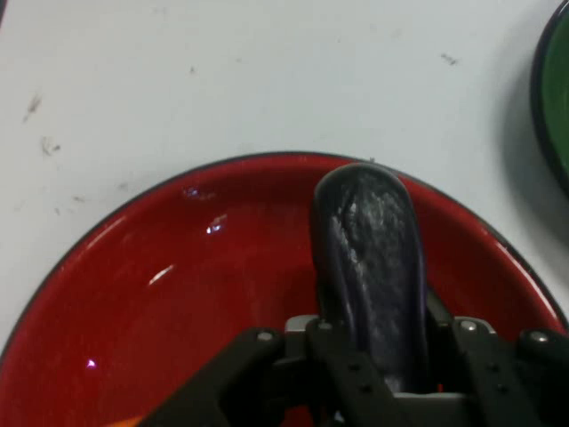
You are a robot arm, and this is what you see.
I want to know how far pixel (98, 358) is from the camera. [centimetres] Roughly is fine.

25 cm

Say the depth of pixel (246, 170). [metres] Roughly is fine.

0.25 m

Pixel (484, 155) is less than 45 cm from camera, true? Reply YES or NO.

YES

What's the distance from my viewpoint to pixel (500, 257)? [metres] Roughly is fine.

0.22 m

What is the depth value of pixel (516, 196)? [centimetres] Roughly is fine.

27 cm

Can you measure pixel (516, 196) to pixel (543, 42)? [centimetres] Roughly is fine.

8 cm

